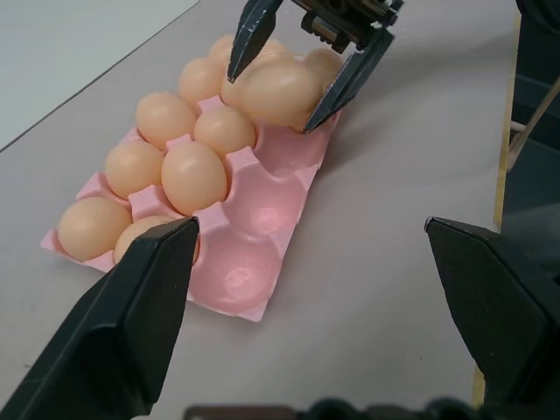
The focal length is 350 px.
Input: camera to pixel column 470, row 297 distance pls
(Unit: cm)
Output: About 8.2 centimeters.
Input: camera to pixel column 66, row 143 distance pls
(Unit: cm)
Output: About 28.2 centimeters.
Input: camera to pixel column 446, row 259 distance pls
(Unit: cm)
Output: About 9.4 centimeters.
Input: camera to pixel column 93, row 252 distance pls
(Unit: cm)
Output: About 18.3 centimeters.
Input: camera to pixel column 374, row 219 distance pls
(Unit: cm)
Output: About 22.4 centimeters.
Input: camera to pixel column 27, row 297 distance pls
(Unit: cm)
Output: About 20.2 centimeters.
